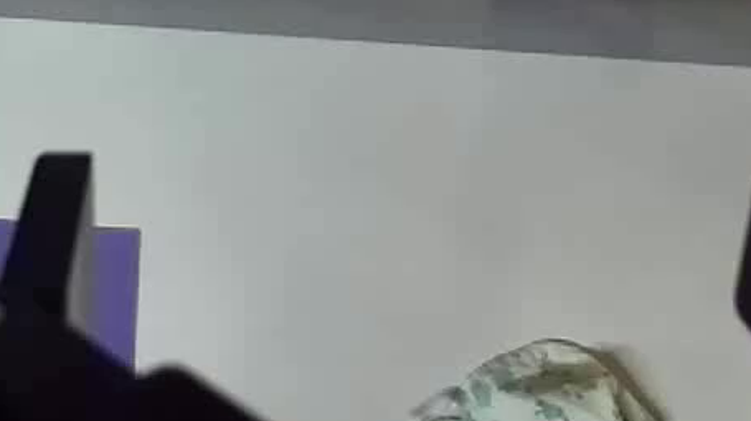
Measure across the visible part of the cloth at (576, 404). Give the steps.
Actual size ≈ 11.2 cm
Endpoints: (420, 404), (661, 404)
Apparent size = 661 - 420 = 241 px
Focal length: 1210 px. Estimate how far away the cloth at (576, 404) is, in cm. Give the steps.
Distance = focal length * actual size / apparent size = 1210 * 11.2 / 241 = 56.2 cm
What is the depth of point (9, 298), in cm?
12.0
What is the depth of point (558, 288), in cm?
55.8
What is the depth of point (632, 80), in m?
0.555
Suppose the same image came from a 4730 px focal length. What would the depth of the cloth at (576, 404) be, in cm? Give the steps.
Distance = focal length * actual size / apparent size = 4730 * 11.2 / 241 = 219.8 cm
